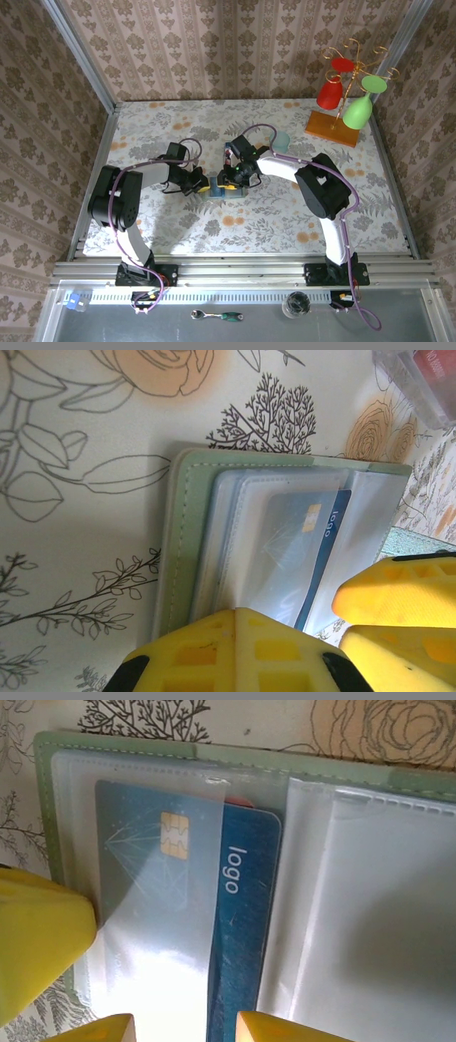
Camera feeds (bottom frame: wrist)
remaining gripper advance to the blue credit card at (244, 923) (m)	0.017
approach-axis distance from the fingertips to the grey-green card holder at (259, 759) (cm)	1.9
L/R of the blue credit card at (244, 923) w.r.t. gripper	right
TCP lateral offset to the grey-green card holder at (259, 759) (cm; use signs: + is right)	1.6
